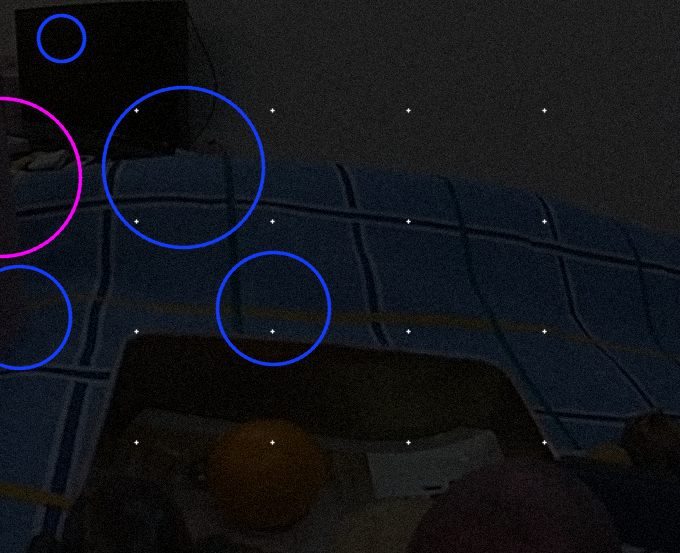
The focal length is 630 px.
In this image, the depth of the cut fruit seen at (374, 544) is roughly 161 millimetres.
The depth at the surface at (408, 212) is 422 millimetres.
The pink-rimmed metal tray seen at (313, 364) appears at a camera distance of 237 millimetres.
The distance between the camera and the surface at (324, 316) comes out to 355 millimetres.
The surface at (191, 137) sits 1863 millimetres from the camera.
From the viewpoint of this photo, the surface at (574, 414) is 314 millimetres away.
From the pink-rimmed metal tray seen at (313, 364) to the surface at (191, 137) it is 1742 millimetres.
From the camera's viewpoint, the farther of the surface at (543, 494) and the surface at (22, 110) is the surface at (22, 110).
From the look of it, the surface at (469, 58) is 1440 millimetres from the camera.
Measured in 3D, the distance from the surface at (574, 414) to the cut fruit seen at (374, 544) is 192 millimetres.
